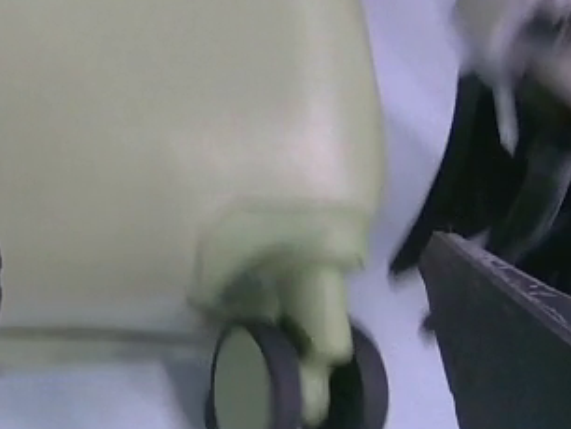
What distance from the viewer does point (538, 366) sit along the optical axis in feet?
0.337

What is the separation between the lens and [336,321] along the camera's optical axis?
278 millimetres

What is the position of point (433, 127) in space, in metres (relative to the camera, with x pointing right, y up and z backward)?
(0.112, 0.067, -0.562)

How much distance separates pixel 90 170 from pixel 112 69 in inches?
1.55

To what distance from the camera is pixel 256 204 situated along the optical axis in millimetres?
259

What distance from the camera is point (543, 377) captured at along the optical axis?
102mm

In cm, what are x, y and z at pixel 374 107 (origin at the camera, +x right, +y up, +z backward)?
(3.5, 4.3, -28.8)

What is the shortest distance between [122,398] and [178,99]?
0.230 m

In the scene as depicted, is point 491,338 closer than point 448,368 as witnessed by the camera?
Yes

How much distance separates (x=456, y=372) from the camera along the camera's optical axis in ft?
0.451

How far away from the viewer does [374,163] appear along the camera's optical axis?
11.22 inches

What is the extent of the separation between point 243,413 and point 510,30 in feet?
0.625

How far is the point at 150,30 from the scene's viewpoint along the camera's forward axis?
0.866ft

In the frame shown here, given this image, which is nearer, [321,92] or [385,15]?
[321,92]

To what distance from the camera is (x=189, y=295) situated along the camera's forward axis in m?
0.273

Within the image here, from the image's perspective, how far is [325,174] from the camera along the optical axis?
27.3 cm

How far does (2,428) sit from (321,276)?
22.9 centimetres

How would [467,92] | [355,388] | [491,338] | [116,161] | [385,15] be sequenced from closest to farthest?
[491,338] → [116,161] → [355,388] → [467,92] → [385,15]

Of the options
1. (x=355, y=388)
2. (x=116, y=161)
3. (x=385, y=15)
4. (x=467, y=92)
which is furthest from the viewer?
(x=385, y=15)

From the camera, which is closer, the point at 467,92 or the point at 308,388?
the point at 308,388

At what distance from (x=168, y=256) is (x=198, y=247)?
0.011 metres

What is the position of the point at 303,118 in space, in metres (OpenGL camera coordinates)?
(0.007, 0.037, -0.274)
